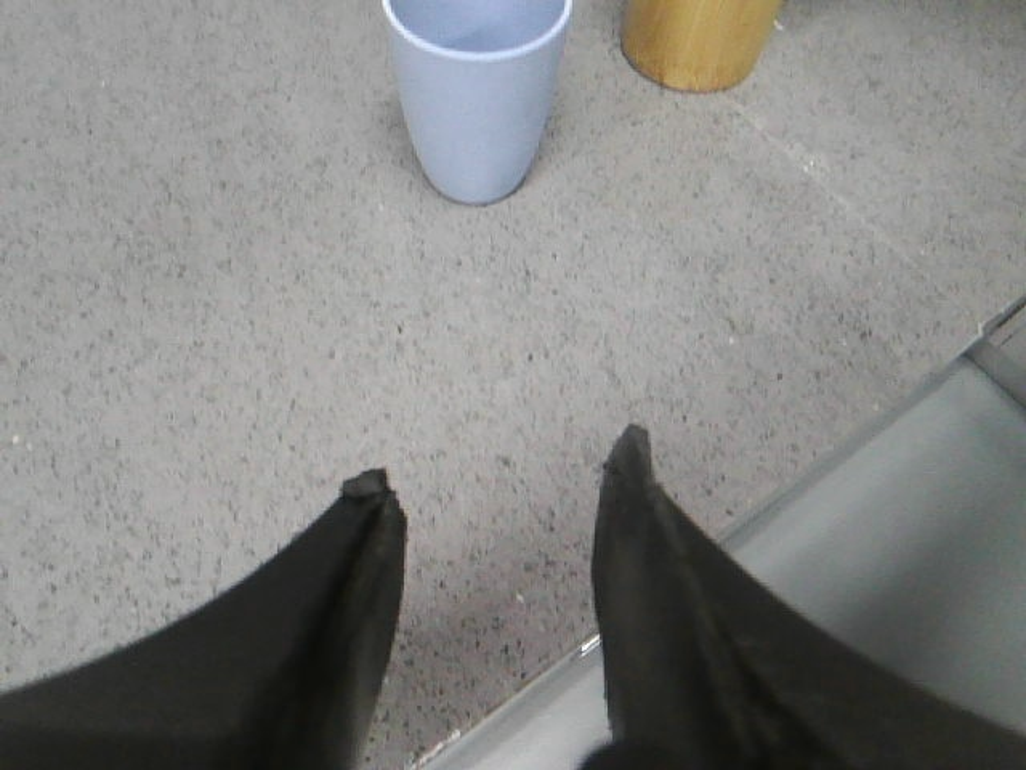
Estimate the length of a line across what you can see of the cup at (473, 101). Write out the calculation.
Physical size ≈ 6.6 cm
Edge pixels: (401, 101), (550, 101)
Apparent size = 550 − 401 = 149 px
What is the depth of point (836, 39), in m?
0.480
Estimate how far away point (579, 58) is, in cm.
46.3
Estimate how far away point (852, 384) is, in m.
0.363
